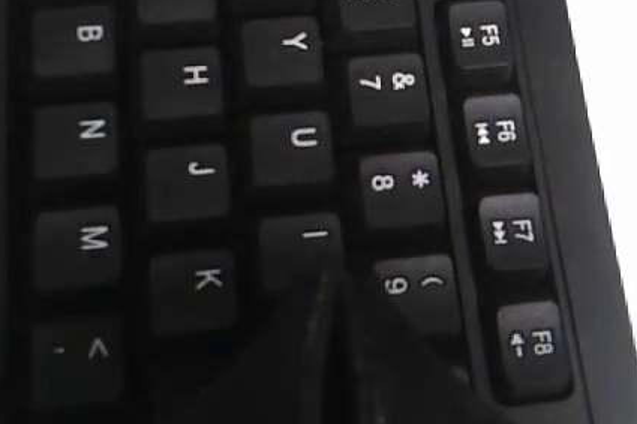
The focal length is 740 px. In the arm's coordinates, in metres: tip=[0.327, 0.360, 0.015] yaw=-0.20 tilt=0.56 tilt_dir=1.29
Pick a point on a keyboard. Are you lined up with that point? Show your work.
Keyboard: pixel (230, 62)
Going straight down, the gripper lands at: (333, 362)
Error right in the image ≈ -0.021 m
Error up in the image ≈ 0.055 m
Image right, in the arm's axes = (cos(yaw), sin(yaw)) = (cos(-0.20), sin(-0.20)) = (0.980, -0.199)
Image up, in the arm's axes = (-sin(yaw), cos(yaw)) = (0.199, 0.980)
Move = error right × image right + error up × image up = -0.021 × (0.980, -0.199) + 0.055 × (0.199, 0.980) = (-0.010, 0.058) m
Target = tip + move = (0.327, 0.360) + (-0.010, 0.058) = (0.317, 0.418) m
Distance to move = √((-0.010)² + 0.058²) = 0.059 m
Lined up (within 0.02 m)? 0.059 ≥ 0.02, so no
